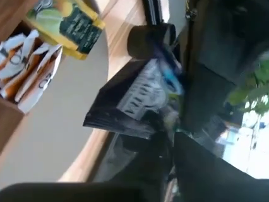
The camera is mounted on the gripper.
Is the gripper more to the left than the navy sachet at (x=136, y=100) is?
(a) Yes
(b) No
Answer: b
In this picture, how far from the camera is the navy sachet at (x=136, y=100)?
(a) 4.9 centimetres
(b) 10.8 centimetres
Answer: b
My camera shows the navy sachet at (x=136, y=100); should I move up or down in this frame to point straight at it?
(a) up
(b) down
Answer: a
